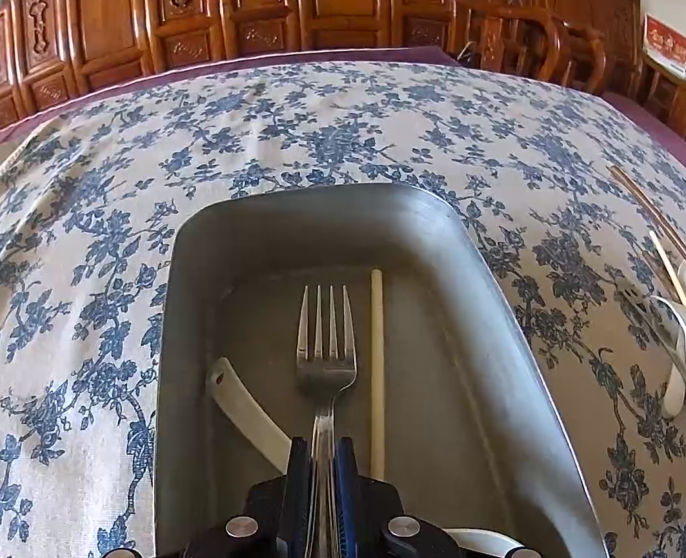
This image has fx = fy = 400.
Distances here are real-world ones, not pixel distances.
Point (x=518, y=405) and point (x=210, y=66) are 45.2 inches apart.
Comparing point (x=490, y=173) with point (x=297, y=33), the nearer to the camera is point (x=490, y=173).
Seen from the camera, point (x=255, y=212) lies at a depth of 7.1 inches.
